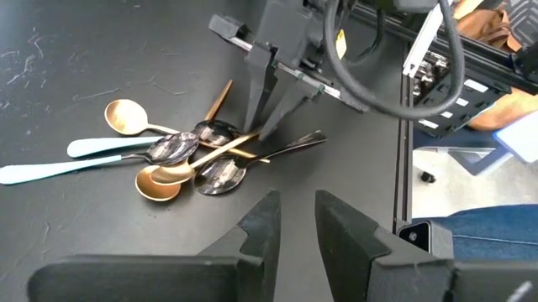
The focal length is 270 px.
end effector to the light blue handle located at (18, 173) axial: 12.1 centimeters
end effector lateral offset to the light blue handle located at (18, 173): Left 23.5 centimeters
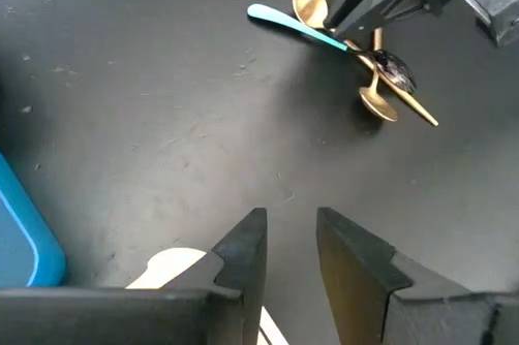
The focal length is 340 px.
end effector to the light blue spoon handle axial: 23.3 centimeters
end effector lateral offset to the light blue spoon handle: Left 1.0 centimeters
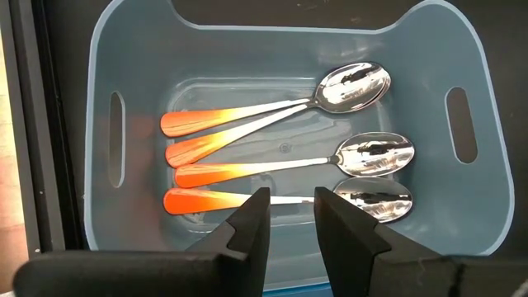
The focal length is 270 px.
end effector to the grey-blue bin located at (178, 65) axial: 9.1 centimeters
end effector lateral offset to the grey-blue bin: Left 6.9 centimeters
